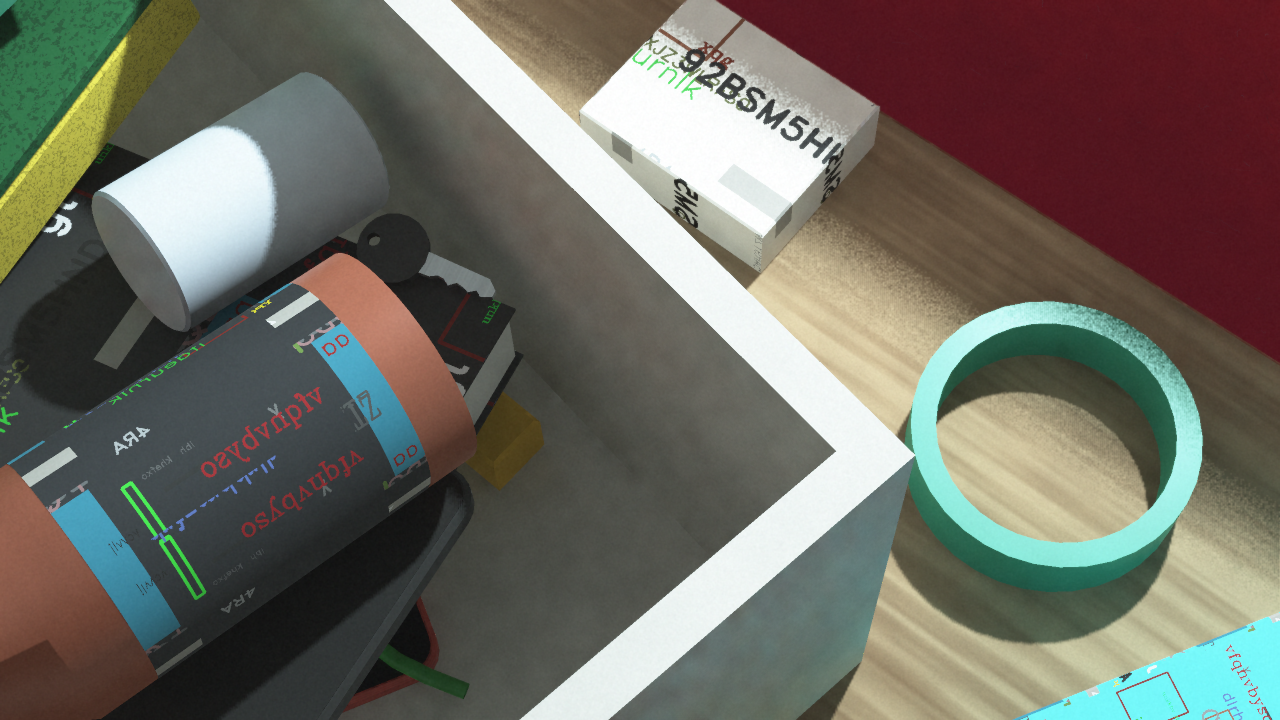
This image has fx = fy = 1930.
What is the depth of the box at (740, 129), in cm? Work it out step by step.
Physical span ≈ 8.4 cm
Edge pixels: (644, 44), (822, 201)
Apparent span = √((822 − 644)² + (201 − 44)²) = 237 px
Depth = focal length × physical span ÷ apparent span = 1930 × 8.4 ÷ 237 = 68.4 cm
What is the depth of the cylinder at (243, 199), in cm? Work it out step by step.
Physical span ≈ 8.3 cm
Edge pixels: (121, 273), (366, 126)
Apparent span = √((366 − 121)² + (273 − 126)²) = 286 px
Depth = focal length × physical span ÷ apparent span = 1930 × 8.3 ÷ 286 = 56.0 cm
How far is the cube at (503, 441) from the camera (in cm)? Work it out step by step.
Physical span ≈ 2.5 cm
Edge pixels: (479, 472), (528, 412)
Apparent span = √((528 − 479)² + (472 − 412)²) = 77 px
Depth = focal length × physical span ÷ apparent span = 1930 × 2.5 ÷ 77 = 62.7 cm
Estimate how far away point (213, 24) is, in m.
0.71
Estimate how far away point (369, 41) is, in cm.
55.2
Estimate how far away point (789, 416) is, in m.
0.47
